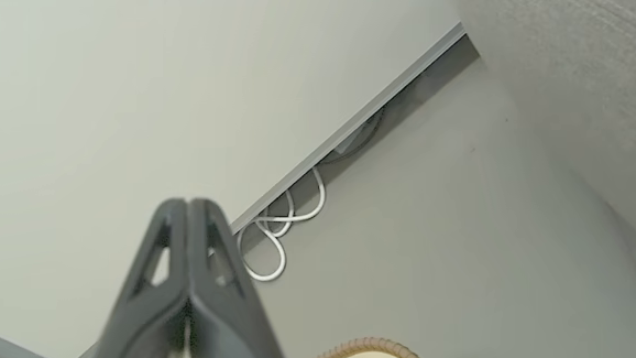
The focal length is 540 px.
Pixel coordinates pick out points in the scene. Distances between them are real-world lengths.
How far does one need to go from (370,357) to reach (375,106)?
0.432 metres

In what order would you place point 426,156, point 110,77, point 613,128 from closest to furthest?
point 613,128 → point 110,77 → point 426,156

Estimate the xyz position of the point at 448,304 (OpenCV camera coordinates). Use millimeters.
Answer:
(144, 144, 659)

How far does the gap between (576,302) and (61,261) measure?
710 mm

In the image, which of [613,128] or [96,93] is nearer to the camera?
[613,128]

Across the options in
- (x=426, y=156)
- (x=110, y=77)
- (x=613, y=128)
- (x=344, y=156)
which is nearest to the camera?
(x=613, y=128)

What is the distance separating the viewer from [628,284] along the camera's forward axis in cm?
56.0

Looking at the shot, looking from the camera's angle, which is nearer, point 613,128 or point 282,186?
point 613,128

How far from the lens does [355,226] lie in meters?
0.821

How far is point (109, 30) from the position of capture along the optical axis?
65.2 centimetres

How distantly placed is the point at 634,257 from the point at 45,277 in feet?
2.611

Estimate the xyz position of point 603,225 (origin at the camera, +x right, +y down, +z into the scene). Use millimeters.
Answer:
(280, 47, 608)

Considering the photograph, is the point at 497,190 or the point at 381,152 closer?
the point at 497,190

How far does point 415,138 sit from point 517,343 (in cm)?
35.2

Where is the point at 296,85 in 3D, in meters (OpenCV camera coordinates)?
(-0.033, -0.133, 0.778)

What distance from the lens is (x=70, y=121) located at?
701 millimetres

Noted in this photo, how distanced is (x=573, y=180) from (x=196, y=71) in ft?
1.531

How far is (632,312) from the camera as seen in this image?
1.782 ft

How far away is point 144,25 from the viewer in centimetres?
66.5

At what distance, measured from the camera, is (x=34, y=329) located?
34.88 inches

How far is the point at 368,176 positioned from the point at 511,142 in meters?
0.210

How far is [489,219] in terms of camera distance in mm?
691

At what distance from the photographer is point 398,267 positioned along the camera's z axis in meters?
0.732
